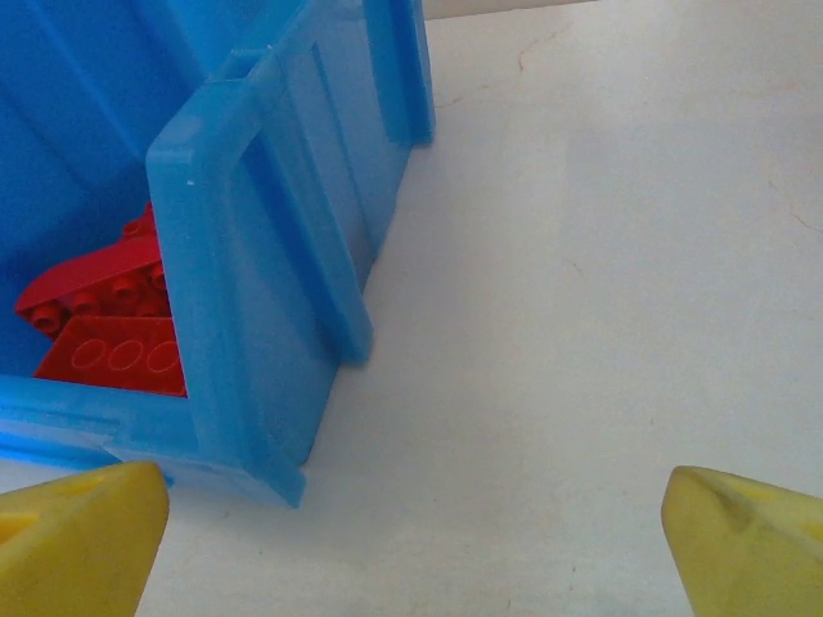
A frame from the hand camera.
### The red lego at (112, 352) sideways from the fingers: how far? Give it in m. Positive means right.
-0.110

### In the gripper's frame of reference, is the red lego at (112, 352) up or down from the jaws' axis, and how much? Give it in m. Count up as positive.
-0.024

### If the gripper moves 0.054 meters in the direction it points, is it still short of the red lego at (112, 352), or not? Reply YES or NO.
YES

